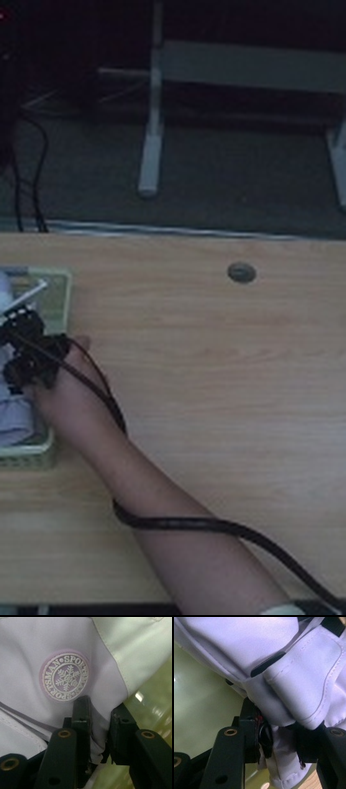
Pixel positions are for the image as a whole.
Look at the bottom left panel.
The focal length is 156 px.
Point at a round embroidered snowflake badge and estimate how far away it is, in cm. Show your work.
Pixel: (65, 677)
Edges: (46, 691), (85, 662)
Apparent size = √((85 - 46)² + (691 - 662)²) = 49 px
True size ≈ 2.6 cm
Distance from the camera = focal length × true size / apparent size = 156 × 2.6 / 49 = 8.3 cm
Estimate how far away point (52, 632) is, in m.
0.077
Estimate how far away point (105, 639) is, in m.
0.084
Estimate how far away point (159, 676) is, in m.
0.171
